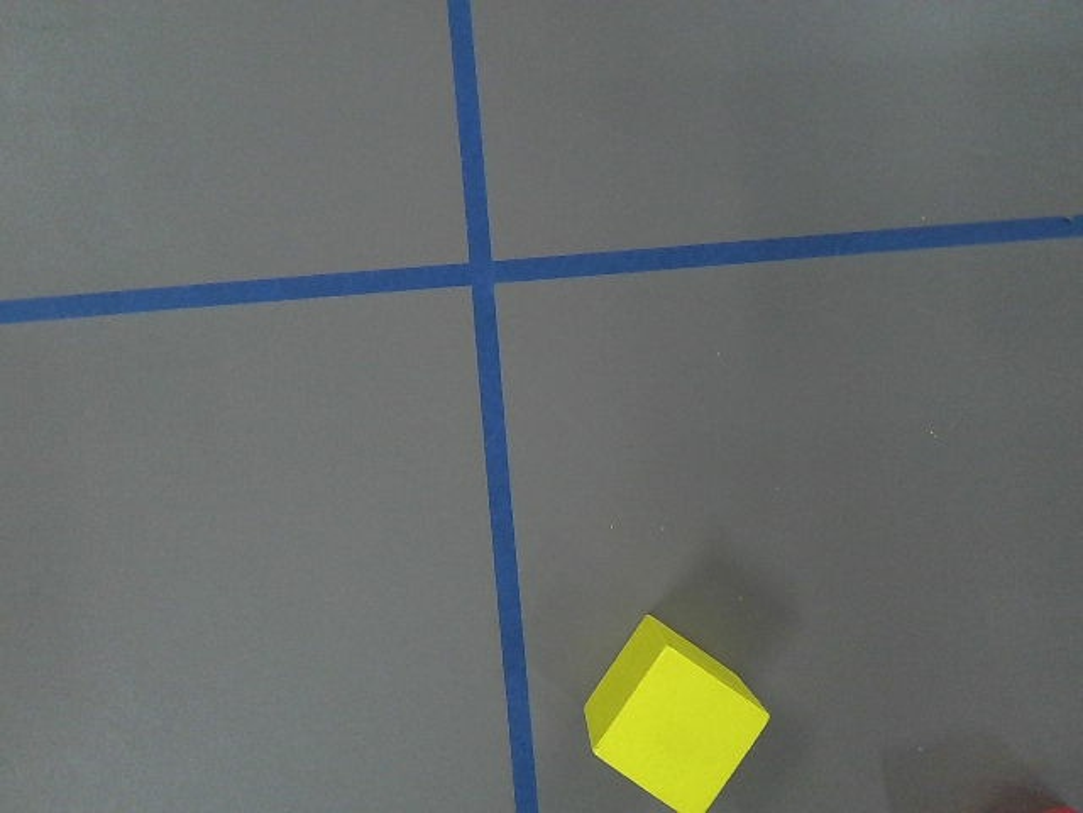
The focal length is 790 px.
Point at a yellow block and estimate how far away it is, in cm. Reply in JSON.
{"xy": [674, 720], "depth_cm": 29.7}
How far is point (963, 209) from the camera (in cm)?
35.1
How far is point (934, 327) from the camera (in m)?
0.350
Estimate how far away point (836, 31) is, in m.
0.349
